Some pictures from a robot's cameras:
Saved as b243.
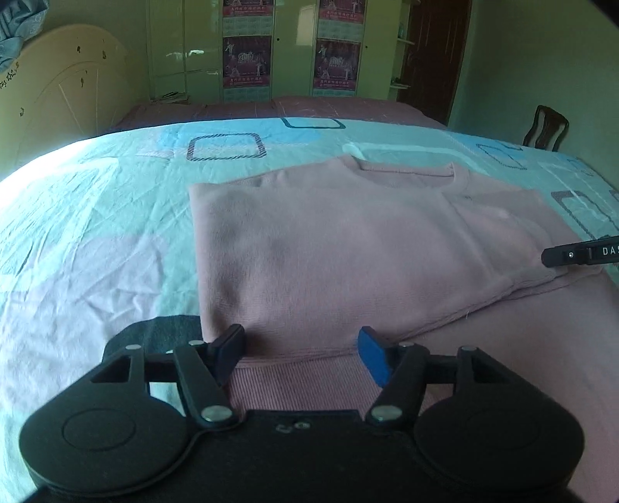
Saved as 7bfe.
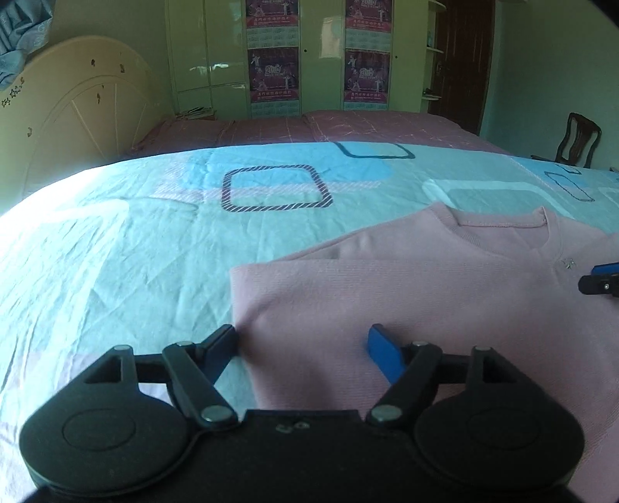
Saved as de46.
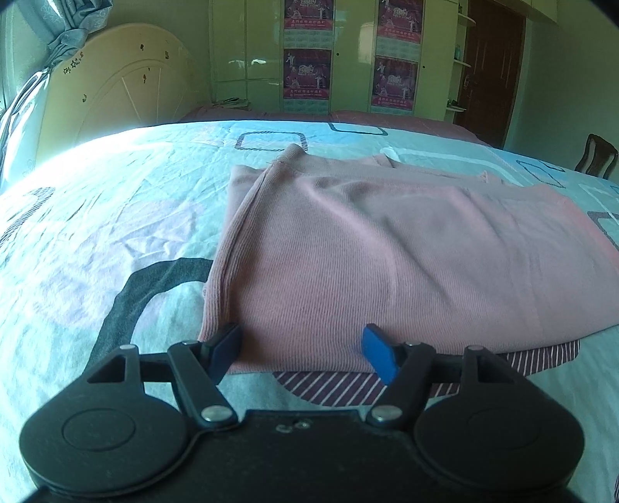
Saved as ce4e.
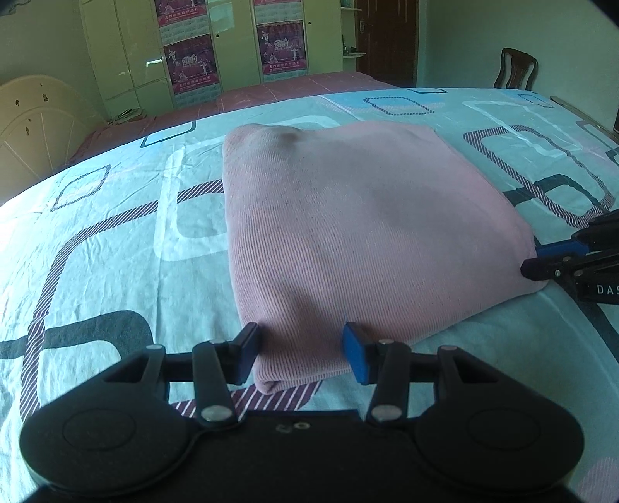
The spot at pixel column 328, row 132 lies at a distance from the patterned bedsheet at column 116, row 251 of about 25.8 cm.
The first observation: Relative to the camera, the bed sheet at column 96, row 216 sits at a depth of 23.5 cm.
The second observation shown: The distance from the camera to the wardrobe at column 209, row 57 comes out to 169.6 cm.
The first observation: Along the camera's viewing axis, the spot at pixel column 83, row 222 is 22.6 cm out.
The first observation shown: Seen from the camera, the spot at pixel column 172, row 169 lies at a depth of 31.1 cm.
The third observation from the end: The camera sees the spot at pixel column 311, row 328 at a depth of 15.6 cm.
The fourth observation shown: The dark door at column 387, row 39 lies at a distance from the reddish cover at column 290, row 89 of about 204.7 cm.
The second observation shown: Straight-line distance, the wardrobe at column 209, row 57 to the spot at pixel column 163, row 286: 226.9 cm.
